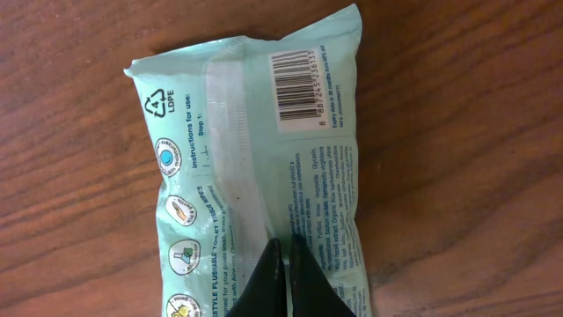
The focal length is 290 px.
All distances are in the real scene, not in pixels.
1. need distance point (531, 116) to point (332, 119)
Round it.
0.07 m.
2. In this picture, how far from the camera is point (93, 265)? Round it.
0.13 m.
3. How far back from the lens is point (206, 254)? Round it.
0.10 m.
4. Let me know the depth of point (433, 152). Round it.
0.10 m.
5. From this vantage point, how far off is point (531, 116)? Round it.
0.10 m.
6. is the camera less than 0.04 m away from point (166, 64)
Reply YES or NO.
NO.
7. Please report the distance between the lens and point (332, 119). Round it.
0.09 m.
